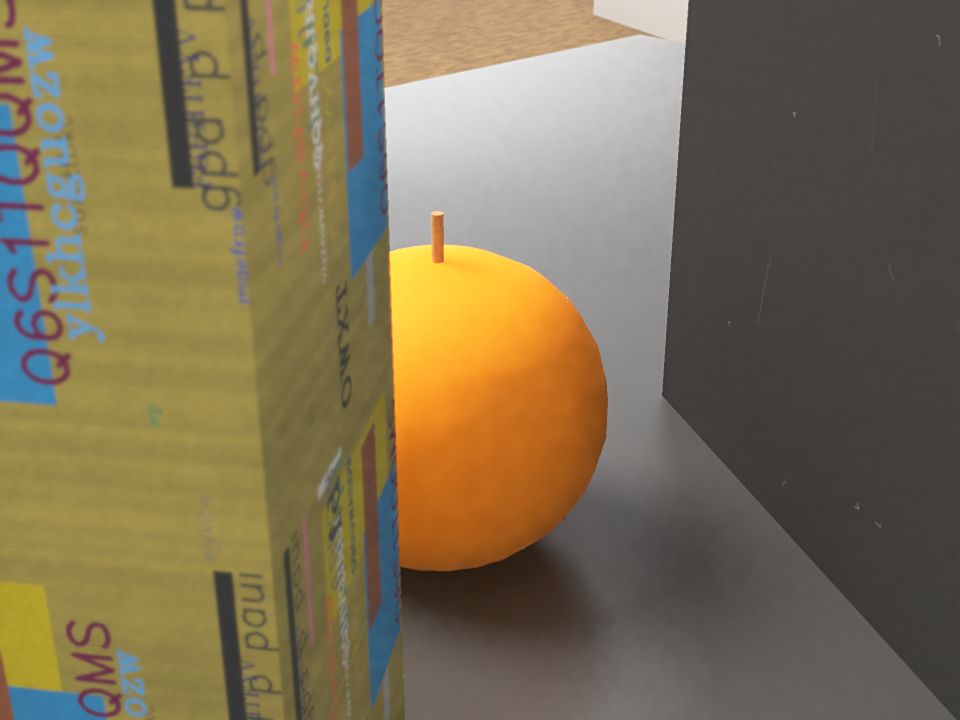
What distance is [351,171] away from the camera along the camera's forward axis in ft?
0.51

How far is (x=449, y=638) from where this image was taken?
257 millimetres

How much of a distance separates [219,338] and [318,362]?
24 millimetres

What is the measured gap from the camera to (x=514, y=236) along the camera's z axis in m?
0.47

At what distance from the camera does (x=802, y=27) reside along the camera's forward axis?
25.9 cm

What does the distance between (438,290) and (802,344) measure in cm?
8.0

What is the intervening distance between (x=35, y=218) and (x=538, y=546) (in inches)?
7.18

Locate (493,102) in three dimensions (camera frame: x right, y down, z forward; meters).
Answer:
(0.007, -0.127, 0.640)

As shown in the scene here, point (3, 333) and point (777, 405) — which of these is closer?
point (3, 333)

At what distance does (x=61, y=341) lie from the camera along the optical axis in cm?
12.7

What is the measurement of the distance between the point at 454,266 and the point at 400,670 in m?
0.09

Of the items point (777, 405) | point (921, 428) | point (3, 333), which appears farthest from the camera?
point (777, 405)

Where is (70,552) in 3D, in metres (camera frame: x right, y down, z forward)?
(-0.043, 0.020, 0.138)

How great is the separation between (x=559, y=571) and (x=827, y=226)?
3.58 inches

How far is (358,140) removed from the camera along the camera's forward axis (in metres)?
0.16

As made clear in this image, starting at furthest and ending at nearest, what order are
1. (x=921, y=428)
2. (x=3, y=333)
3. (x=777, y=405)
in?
(x=777, y=405), (x=921, y=428), (x=3, y=333)

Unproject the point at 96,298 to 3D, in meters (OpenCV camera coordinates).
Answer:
(-0.037, -0.006, 0.124)

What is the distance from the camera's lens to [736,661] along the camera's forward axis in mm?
251

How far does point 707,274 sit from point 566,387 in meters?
0.08

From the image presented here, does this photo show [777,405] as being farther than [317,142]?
Yes

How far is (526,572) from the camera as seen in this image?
0.28m

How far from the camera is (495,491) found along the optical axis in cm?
24.7

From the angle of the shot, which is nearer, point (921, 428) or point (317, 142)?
point (317, 142)
